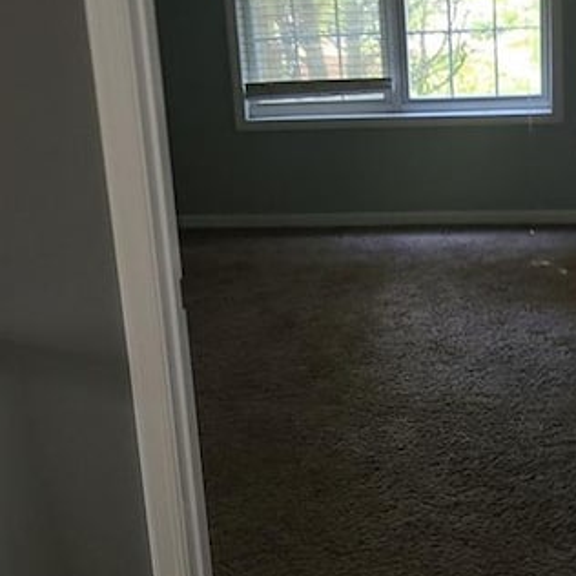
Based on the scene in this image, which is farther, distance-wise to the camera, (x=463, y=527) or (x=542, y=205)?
(x=542, y=205)

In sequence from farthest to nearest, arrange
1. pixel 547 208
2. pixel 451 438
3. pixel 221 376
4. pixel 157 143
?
pixel 547 208, pixel 221 376, pixel 451 438, pixel 157 143

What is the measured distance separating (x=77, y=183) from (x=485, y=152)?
3.87 meters

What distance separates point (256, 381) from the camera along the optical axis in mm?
3647

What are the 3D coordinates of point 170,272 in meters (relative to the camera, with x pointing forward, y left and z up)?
(1.72, 0.19, 0.03)

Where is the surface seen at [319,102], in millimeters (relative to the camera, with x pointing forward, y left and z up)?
(5545, -170, 990)

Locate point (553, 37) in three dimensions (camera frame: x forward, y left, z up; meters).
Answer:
(5.06, -1.32, 1.25)

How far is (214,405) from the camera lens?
348cm

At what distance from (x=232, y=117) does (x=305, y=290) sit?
4.81ft

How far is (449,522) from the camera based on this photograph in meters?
2.67

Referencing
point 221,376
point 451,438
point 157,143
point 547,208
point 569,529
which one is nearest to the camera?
point 157,143

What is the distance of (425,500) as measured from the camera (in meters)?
2.78

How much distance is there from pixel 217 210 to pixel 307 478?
3060 millimetres

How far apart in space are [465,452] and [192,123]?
323cm

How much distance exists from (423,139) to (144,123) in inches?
152

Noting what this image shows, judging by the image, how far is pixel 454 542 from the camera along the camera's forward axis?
8.49ft

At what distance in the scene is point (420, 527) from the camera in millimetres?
2662

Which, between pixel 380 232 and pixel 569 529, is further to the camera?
pixel 380 232

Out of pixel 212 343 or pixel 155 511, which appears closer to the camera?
pixel 155 511

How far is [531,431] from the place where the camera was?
10.2ft

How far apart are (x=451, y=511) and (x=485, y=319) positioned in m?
1.44

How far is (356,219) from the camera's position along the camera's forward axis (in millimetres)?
5599

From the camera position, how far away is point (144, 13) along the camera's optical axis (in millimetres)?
1594
